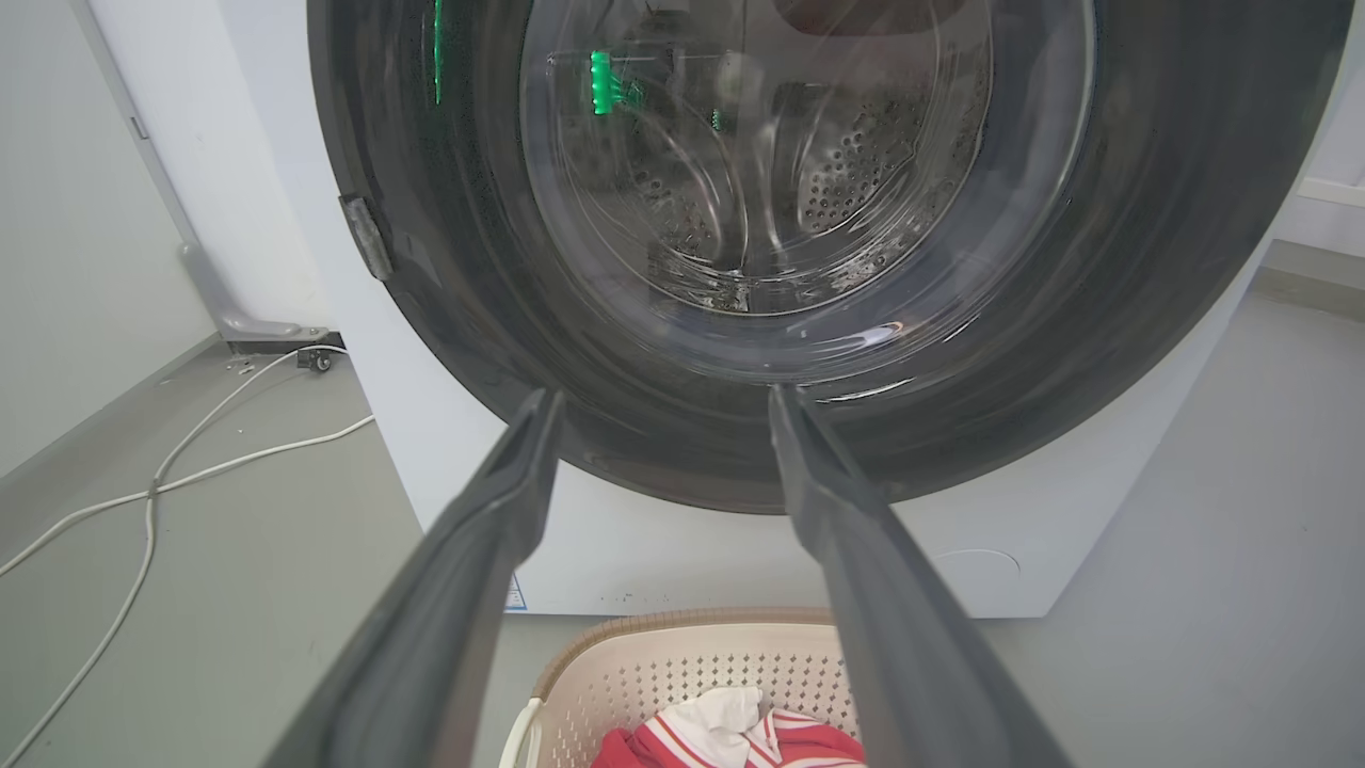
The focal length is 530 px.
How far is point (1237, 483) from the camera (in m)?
0.70
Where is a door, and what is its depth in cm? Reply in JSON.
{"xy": [662, 394], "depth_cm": 35.7}
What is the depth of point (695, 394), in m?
0.36
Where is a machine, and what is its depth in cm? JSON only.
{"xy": [684, 559], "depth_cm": 48.2}
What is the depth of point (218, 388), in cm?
100.7
